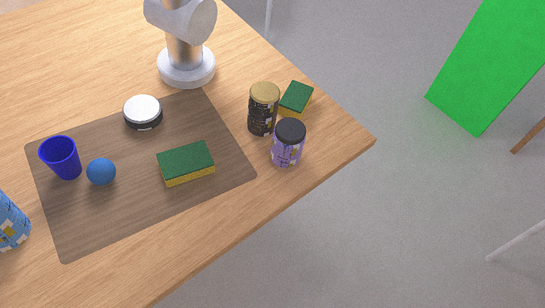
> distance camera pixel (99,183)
77.6cm
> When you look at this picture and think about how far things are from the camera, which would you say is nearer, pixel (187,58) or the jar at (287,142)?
the jar at (287,142)
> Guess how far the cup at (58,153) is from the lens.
79.4cm
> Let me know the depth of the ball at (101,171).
76.5cm
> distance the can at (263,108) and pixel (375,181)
124.3cm
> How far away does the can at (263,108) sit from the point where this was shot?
82.4cm
